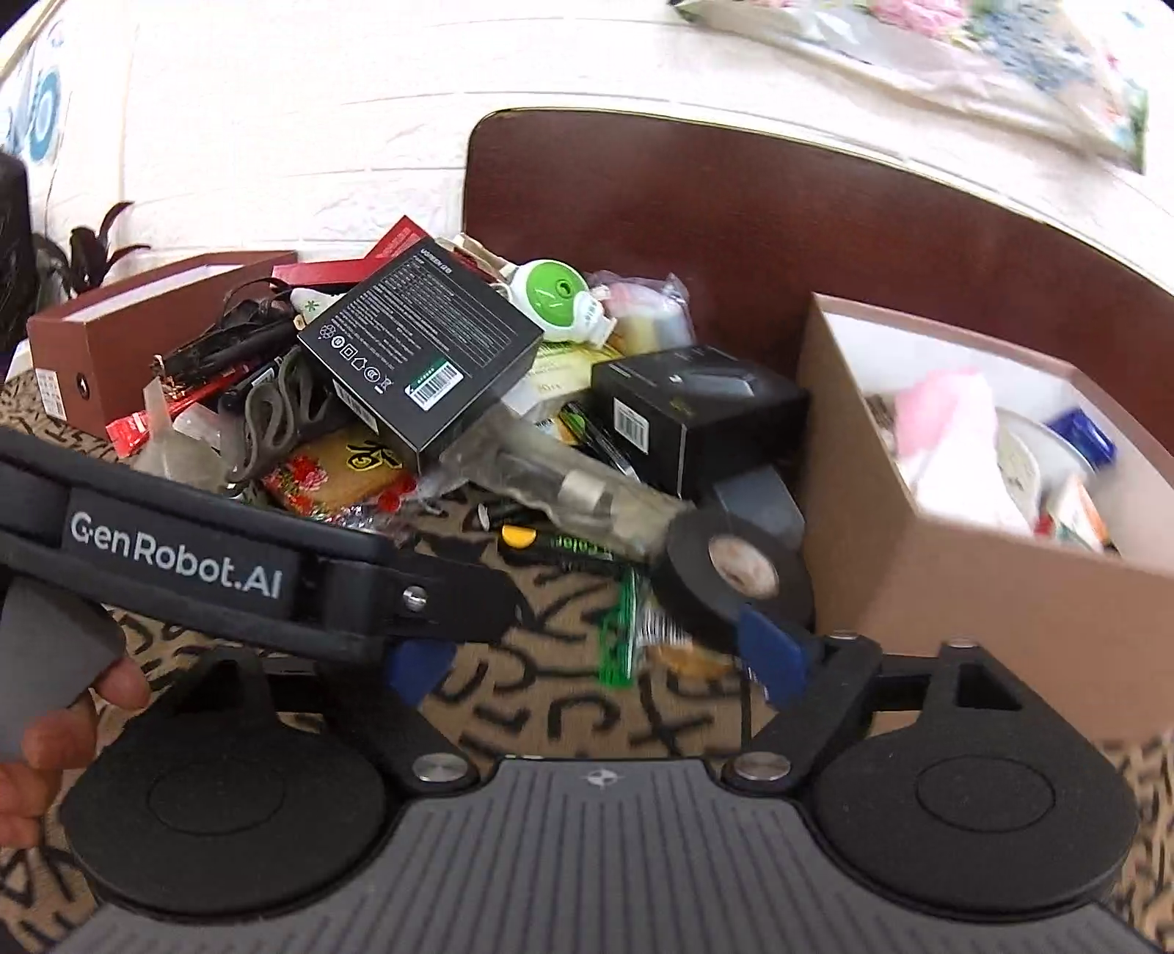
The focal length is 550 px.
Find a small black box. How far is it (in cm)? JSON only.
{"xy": [690, 412], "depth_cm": 28.9}
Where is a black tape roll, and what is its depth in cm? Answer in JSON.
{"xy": [734, 569], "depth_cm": 23.4}
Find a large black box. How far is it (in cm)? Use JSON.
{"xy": [423, 353], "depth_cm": 27.8}
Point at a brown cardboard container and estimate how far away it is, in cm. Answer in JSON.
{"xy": [954, 580], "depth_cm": 15.1}
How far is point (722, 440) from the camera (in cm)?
29.4
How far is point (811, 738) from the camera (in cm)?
6.1
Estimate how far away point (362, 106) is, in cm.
42.5
